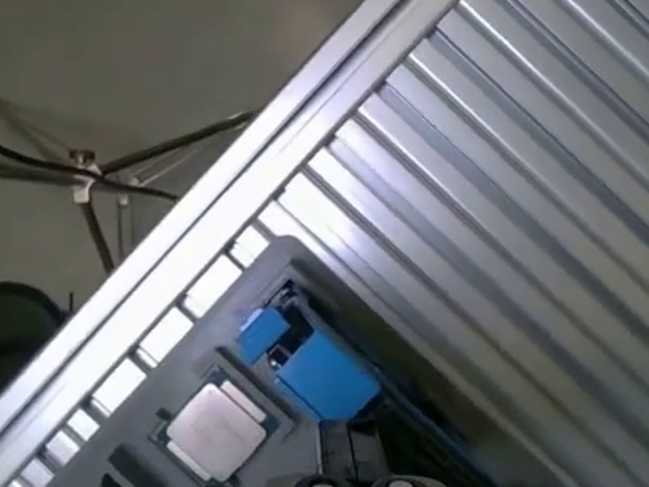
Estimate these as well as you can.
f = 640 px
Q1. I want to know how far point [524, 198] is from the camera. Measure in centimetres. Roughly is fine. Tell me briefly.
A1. Roughly 35 centimetres.

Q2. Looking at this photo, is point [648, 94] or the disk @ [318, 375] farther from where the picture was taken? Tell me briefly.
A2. point [648, 94]

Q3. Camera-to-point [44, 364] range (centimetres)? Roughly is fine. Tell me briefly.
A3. 34 centimetres, roughly.

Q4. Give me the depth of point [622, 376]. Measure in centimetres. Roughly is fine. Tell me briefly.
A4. Looks like 35 centimetres.

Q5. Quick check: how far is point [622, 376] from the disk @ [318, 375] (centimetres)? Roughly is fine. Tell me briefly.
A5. Just about 23 centimetres.

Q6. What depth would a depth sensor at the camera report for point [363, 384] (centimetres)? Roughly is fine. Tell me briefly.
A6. Estimated at 19 centimetres.

